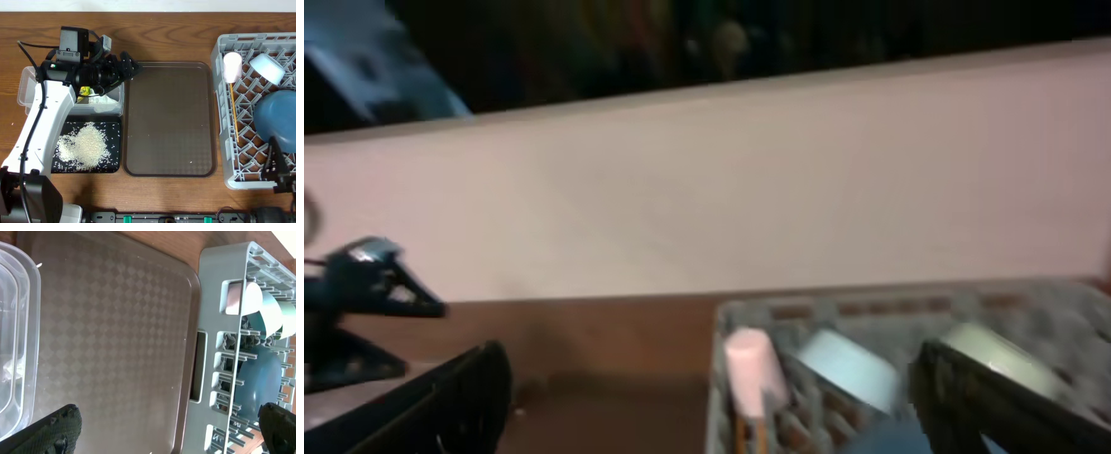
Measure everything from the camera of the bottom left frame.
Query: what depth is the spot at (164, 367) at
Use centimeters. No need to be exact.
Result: I'd say 38 cm.
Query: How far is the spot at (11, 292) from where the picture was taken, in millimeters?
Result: 218 mm.
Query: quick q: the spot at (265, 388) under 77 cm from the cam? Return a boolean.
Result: true
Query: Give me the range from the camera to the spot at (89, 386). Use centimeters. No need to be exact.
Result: About 29 cm from the camera.
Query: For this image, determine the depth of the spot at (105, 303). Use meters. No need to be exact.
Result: Roughly 0.29 m from the viewpoint.
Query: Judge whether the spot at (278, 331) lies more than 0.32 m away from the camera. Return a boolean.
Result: true
